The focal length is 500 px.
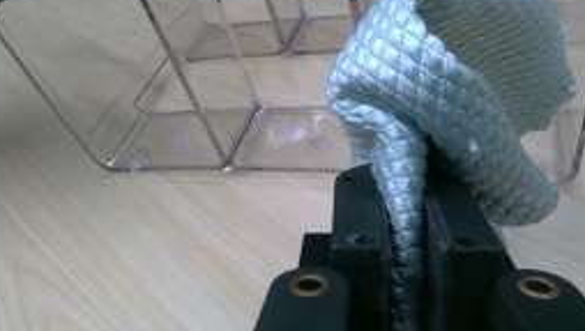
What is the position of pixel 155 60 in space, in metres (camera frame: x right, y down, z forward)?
(-0.095, -0.074, 0.365)

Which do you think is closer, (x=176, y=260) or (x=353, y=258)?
(x=353, y=258)

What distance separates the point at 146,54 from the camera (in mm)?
376

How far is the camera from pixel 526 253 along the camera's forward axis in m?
0.183

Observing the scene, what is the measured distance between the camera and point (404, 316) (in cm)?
8.4

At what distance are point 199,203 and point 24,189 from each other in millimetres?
115

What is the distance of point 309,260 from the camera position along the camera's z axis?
0.276 feet

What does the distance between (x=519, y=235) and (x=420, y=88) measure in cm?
13.1

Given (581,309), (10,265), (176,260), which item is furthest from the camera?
(10,265)

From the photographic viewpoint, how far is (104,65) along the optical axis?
14.93 inches

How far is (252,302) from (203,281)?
1.04 inches

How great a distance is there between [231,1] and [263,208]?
22.5 centimetres

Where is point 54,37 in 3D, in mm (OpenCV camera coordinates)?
(-196, -106, 436)

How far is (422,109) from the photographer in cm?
8.7

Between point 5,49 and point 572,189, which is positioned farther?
point 5,49

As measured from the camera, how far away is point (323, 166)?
24.6cm

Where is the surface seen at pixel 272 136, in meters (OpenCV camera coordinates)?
(-0.010, -0.015, 0.272)

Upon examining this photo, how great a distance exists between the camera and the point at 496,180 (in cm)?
9.3

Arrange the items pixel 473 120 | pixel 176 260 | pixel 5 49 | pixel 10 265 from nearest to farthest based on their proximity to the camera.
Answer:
pixel 473 120 → pixel 176 260 → pixel 10 265 → pixel 5 49

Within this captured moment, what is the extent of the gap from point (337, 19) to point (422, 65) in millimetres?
269

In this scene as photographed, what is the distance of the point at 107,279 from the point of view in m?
0.234

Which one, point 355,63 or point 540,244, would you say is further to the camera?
point 540,244
